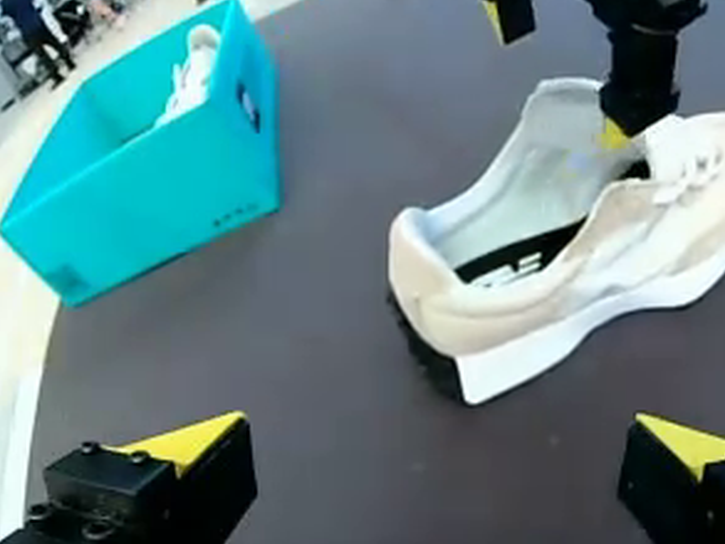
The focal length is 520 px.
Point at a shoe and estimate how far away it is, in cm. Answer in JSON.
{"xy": [538, 280], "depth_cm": 26.4}
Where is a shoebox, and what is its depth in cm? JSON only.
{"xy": [120, 194], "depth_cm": 43.2}
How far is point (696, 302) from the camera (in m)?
0.316
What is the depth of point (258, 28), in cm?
93.4
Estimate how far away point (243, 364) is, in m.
0.386
